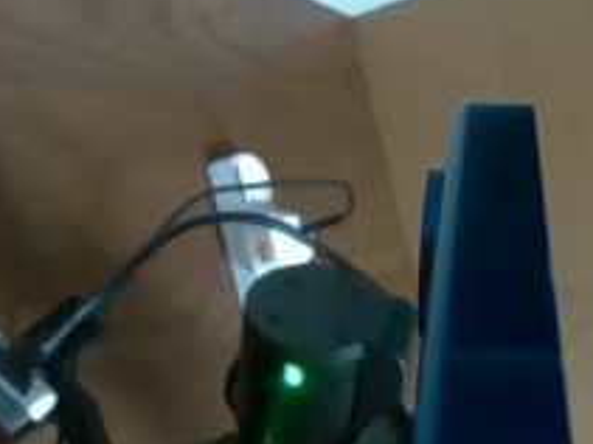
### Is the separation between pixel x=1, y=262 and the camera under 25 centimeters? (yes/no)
no

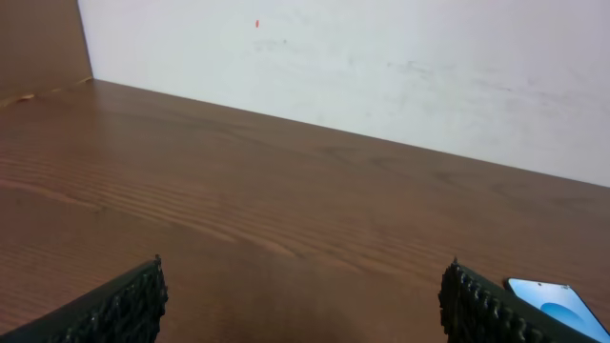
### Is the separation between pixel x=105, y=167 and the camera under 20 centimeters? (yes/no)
no

